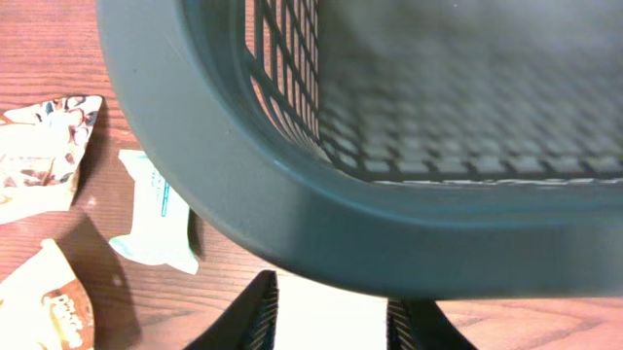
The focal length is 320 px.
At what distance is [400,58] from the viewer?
318 millimetres

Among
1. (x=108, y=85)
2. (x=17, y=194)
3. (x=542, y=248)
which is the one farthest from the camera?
(x=108, y=85)

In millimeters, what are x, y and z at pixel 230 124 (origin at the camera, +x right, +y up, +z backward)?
(-18, 11, -69)

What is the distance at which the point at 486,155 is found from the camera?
305mm

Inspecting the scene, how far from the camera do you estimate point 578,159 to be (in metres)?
0.30

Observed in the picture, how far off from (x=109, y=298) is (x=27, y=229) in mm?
121

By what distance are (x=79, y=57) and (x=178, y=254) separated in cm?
26.1

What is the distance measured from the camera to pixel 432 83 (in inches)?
12.39

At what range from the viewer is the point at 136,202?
0.29 metres

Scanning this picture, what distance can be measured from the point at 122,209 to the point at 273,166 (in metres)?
0.34

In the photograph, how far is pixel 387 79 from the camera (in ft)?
1.04

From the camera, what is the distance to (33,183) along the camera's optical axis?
0.29 metres

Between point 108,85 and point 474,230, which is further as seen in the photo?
point 108,85

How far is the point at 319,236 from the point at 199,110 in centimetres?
3.8

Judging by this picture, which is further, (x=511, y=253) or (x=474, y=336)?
(x=474, y=336)

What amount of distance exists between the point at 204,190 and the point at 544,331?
386mm

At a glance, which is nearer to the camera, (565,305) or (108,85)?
(565,305)

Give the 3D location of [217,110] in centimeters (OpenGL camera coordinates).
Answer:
(-2.1, 1.4, -6.9)

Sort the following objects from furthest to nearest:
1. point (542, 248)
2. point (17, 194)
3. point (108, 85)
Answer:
point (108, 85), point (17, 194), point (542, 248)

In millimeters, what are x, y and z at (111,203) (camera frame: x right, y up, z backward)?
(-221, -31, -343)

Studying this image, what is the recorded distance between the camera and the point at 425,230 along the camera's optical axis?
0.217 feet

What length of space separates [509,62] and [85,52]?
0.46 metres

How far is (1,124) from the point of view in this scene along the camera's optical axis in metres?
0.34
